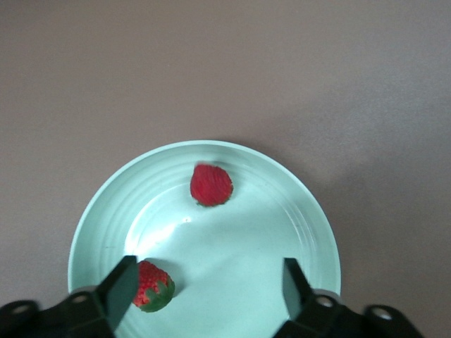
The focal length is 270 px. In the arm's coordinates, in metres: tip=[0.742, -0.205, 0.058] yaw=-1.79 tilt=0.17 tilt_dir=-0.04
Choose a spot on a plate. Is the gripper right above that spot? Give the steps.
Plate: pixel (221, 253)
Spot straight below the gripper: (217, 254)
Error right in the picture ≈ 0.004 m
Error up in the picture ≈ 0.002 m
Picture right, in the arm's axes = (cos(yaw), sin(yaw)) = (cos(-1.79), sin(-1.79)) = (-0.217, -0.976)
Picture up, in the arm's axes = (-sin(yaw), cos(yaw)) = (0.976, -0.217)
Move = error right * picture right + error up * picture up = 0.004 * (-0.217, -0.976) + 0.002 * (0.976, -0.217) = (0.001, -0.004) m
New position = tip + move = (0.742, -0.205) + (0.001, -0.004) = (0.743, -0.209) m
Distance to move = sqrt(0.001^2 + (-0.004)^2) = 0.004 m
Lined up (within 0.02 m)? 0.004 < 0.02, so yes
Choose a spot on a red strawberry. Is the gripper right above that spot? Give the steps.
Red strawberry: pixel (157, 286)
Spot straight below the gripper: (217, 254)
Error right in the picture ≈ -0.041 m
Error up in the picture ≈ -0.017 m
Picture right, in the arm's axes = (cos(yaw), sin(yaw)) = (cos(-1.79), sin(-1.79)) = (-0.217, -0.976)
Picture up, in the arm's axes = (-sin(yaw), cos(yaw)) = (0.976, -0.217)
Move = error right * picture right + error up * picture up = -0.041 * (-0.217, -0.976) + (-0.017) * (0.976, -0.217) = (-0.008, 0.044) m
New position = tip + move = (0.742, -0.205) + (-0.008, 0.044) = (0.734, -0.161) m
Distance to move = sqrt((-0.008)^2 + 0.044^2) = 0.045 m
Lined up (within 0.02 m)? 0.045 >= 0.02, so no
